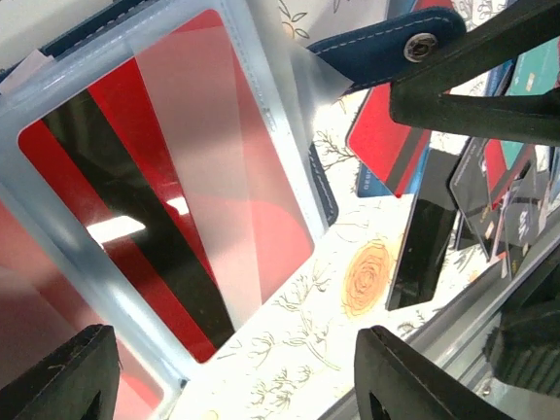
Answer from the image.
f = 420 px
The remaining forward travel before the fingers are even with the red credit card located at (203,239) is 0.03 m.
